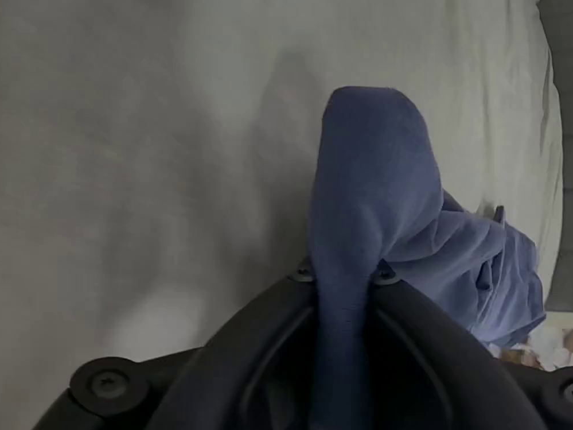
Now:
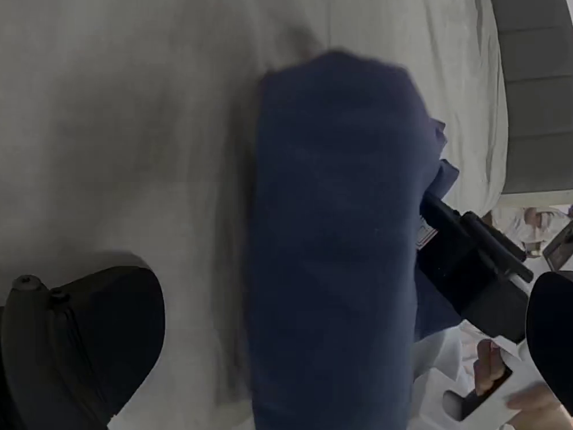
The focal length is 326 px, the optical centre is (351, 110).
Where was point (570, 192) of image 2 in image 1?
out of view
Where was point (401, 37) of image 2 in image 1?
[449, 107]
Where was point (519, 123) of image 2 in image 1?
out of view
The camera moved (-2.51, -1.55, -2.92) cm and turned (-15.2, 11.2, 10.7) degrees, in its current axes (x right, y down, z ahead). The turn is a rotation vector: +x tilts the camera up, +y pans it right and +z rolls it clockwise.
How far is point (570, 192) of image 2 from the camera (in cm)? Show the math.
Match in image 1: out of view, so can't triangulate
Depth ≈ 76.6 cm
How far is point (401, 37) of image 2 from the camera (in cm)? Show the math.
Match in image 1: (449, 107)
Lens distortion: small
With the camera's turn undone = (449, 107) rotated by (15.2, -11.2, -10.7) degrees = (375, 8)
Parallax in y = 8 - 37 = -29 px
Pixels from centre = 8 - 110 = -102 px
Depth = (focal length · move down - pixels from centre · move ahead) / parallax = (326 · (-1.55) - (-102) · (-2.92)) / (-29) = (-505.3 - 297.84) / (-29) = -803.14 / (-29) = 27.7 cm
